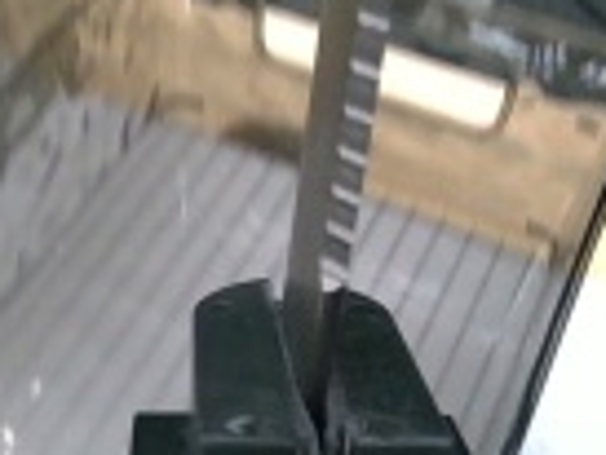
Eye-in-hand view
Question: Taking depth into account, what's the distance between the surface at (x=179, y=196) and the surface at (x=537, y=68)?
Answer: approx. 0.120 m

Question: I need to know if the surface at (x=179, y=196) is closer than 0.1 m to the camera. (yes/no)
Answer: no

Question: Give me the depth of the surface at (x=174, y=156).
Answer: approx. 0.337 m

